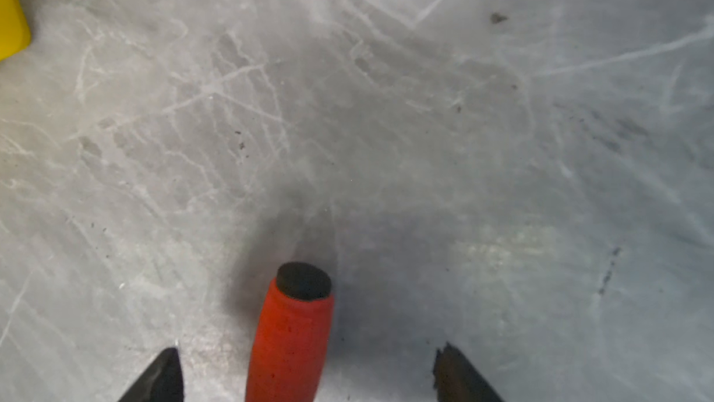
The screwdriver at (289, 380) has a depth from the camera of 9.3 centimeters.
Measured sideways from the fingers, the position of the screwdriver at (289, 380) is 0.4 centimeters to the left.
